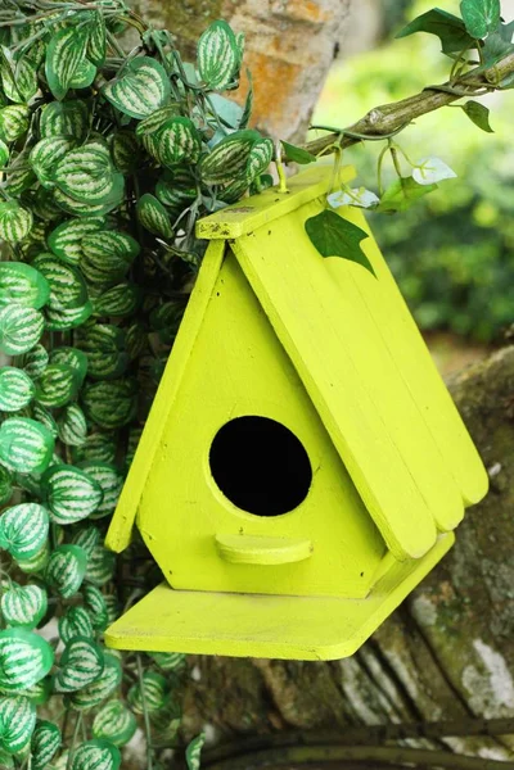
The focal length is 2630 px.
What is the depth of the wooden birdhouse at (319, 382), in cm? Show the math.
Endpoints: (351, 168), (204, 655)
Actual span ~ 24.1 cm
Span in pixels = sqrt((351 - 204)**2 + (655 - 168)**2) = 509 px
Distance from the camera = focal length * actual span / span in pixels = 2630 * 24.1 / 509 = 124.5 cm
